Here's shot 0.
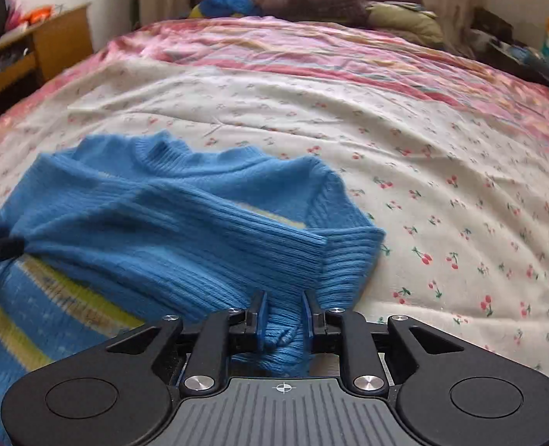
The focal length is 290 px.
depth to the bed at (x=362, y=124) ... 13.1 inches
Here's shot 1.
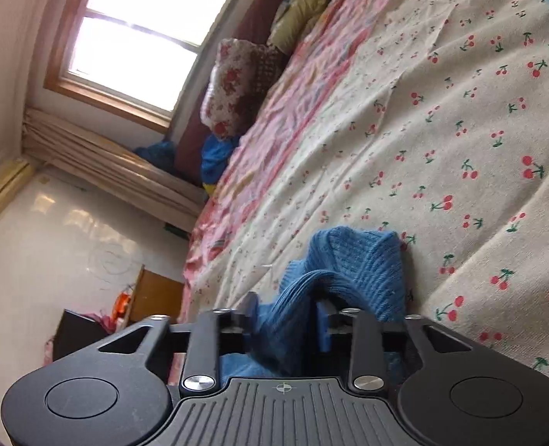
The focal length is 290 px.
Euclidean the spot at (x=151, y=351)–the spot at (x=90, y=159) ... 104.9 inches
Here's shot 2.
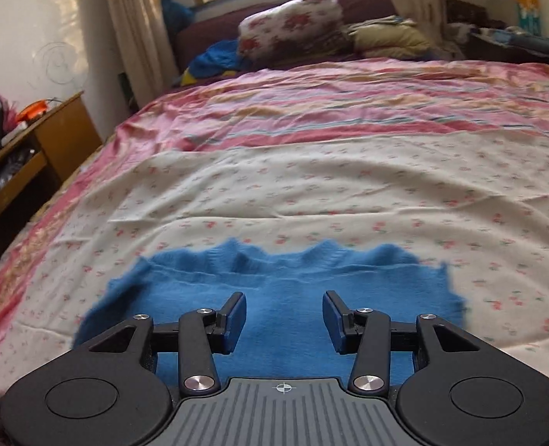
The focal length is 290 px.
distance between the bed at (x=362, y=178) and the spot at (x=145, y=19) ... 84.6 inches
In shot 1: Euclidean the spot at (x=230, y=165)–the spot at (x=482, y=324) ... 41.0 inches
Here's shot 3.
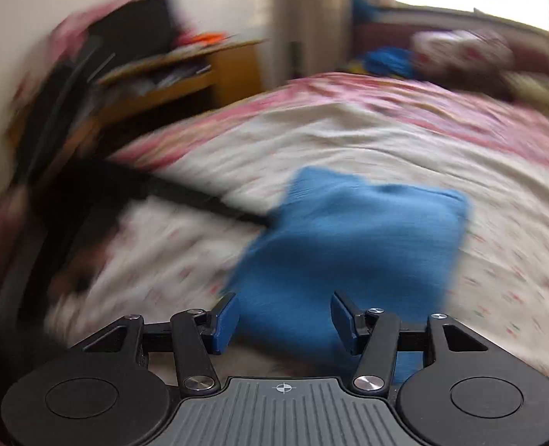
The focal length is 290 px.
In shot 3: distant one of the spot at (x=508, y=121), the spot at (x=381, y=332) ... the spot at (x=508, y=121)
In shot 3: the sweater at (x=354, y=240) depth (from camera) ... 8.2 inches
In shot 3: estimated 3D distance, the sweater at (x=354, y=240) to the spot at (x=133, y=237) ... 11.3 inches
